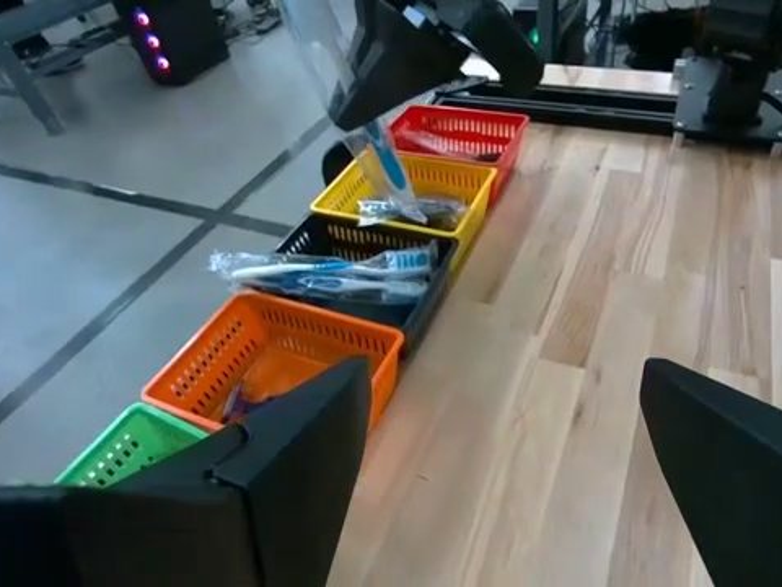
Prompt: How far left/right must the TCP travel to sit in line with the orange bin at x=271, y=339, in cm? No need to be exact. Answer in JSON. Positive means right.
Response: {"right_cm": -17}

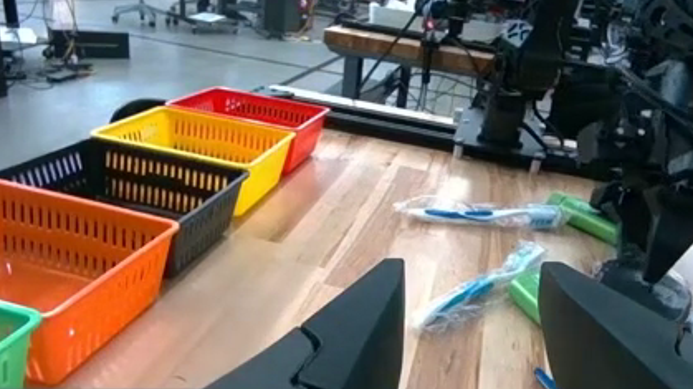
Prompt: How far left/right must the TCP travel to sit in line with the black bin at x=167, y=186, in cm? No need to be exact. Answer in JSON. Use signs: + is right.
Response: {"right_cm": -24}

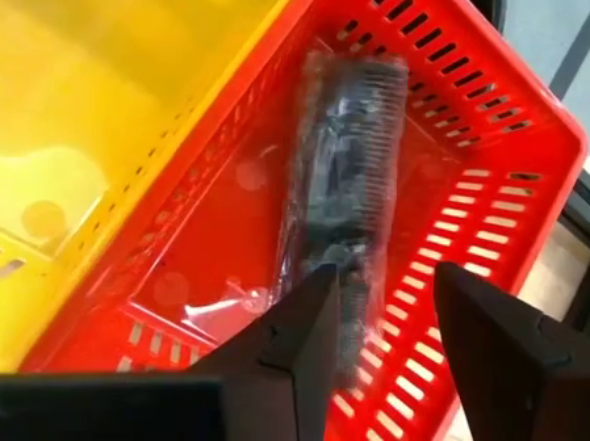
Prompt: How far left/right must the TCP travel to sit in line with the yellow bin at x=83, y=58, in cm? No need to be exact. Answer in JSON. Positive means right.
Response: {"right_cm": -10}

